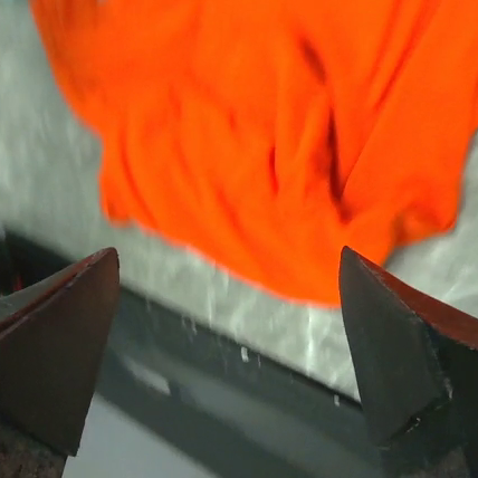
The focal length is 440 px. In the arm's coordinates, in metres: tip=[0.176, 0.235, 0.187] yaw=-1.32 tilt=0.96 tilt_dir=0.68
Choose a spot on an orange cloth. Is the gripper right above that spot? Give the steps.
Orange cloth: at (286, 97)
Spot straight below the gripper: (356, 230)
Offset right in the picture: about -0.046 m
Offset up in the picture: about 0.086 m
Picture right, in the arm's axes = (cos(yaw), sin(yaw)) = (cos(-1.32), sin(-1.32)) = (0.248, -0.969)
Picture up, in the arm's axes = (-sin(yaw), cos(yaw)) = (0.969, 0.248)
Move = offset right * picture right + offset up * picture up = -0.046 * (0.248, -0.969) + 0.086 * (0.969, 0.248) = (0.072, 0.066) m
Goal = tip + move = (0.176, 0.235) + (0.072, 0.066) = (0.248, 0.301) m
Length of the move = sqrt(0.072^2 + 0.066^2) = 0.098 m
Lined up (within 0.02 m)? 0.098 >= 0.02, so no
